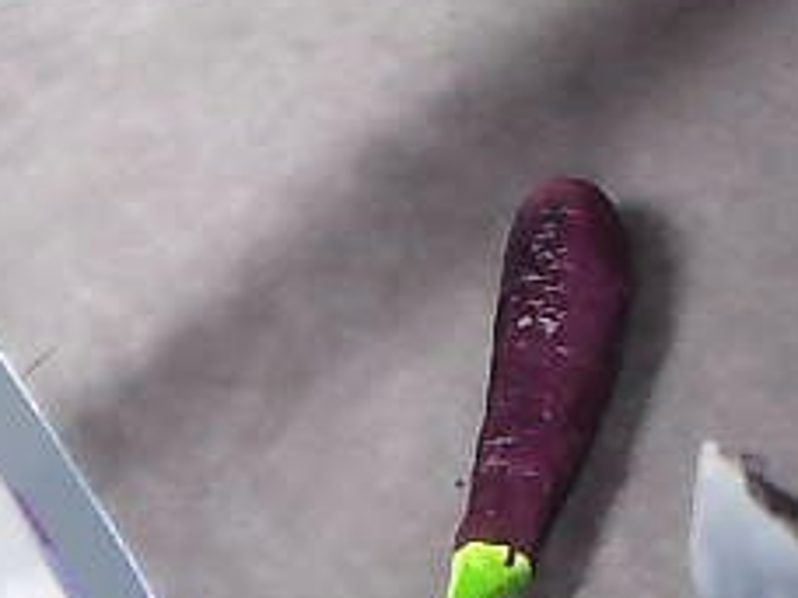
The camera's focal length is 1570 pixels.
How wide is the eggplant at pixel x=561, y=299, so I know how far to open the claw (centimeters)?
3.7
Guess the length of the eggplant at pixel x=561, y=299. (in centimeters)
14.7
